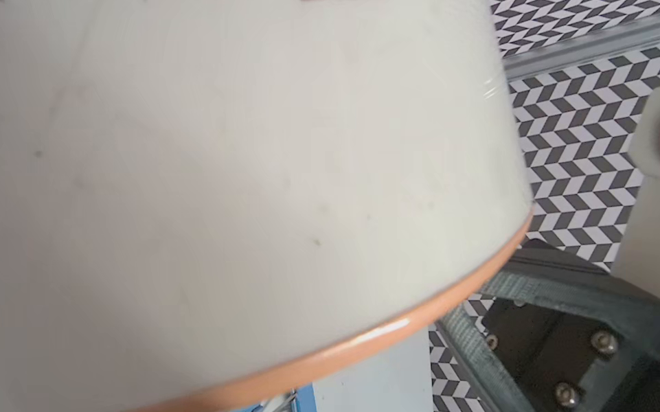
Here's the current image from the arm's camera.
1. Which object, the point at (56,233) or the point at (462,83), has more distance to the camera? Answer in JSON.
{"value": "point at (462,83)"}
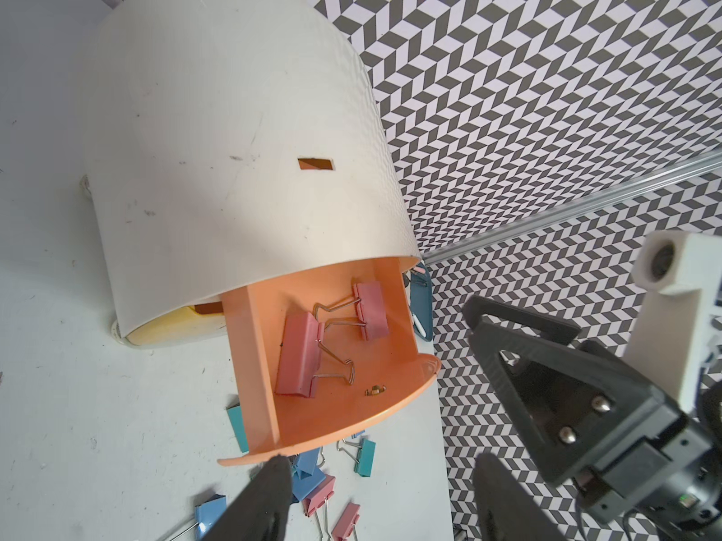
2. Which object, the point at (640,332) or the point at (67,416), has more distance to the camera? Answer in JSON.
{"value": "point at (67,416)"}
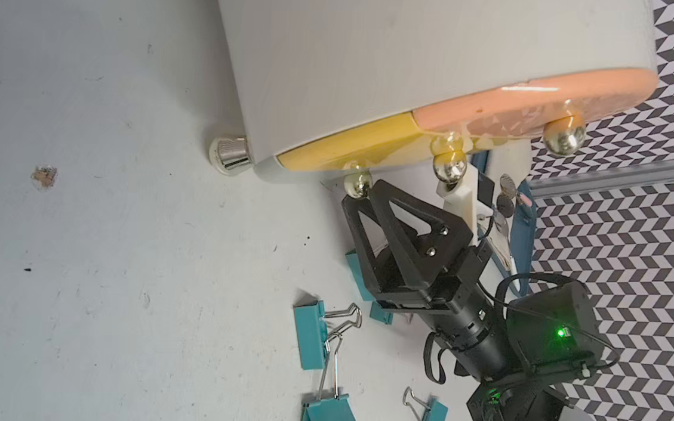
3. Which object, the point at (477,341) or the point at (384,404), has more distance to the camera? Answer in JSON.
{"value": "point at (384,404)"}
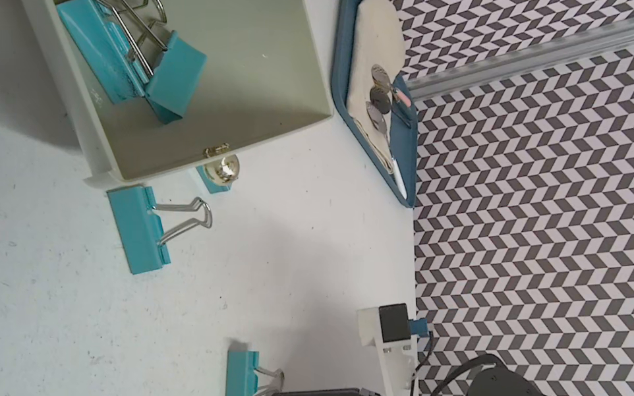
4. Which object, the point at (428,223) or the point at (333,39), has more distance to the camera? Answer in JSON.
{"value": "point at (428,223)"}
